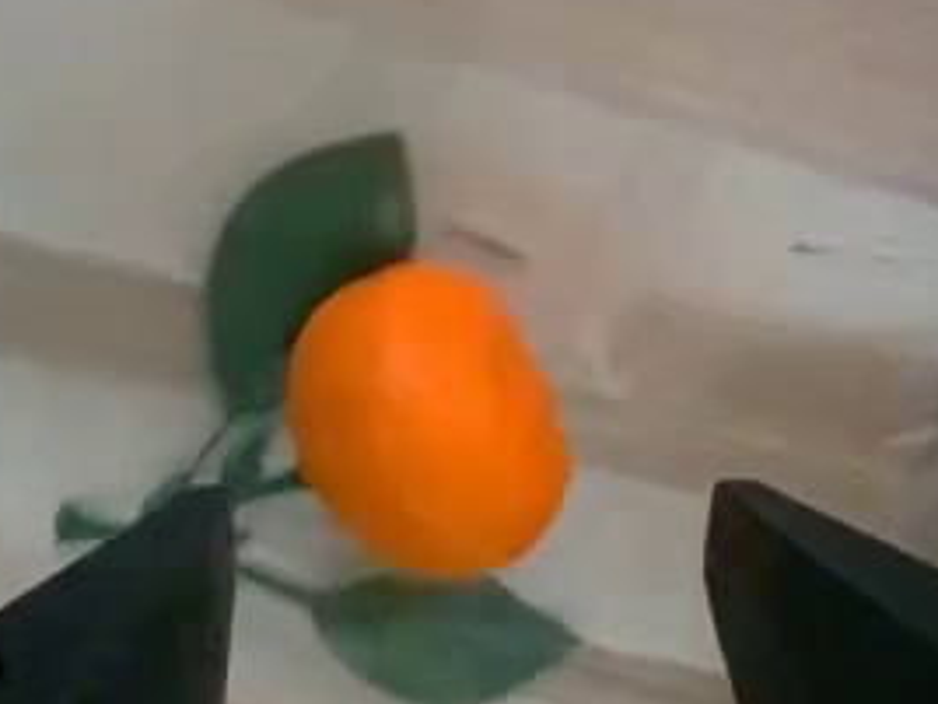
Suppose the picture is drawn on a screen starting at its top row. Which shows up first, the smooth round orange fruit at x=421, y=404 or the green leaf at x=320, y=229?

the green leaf

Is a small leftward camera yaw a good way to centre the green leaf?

yes

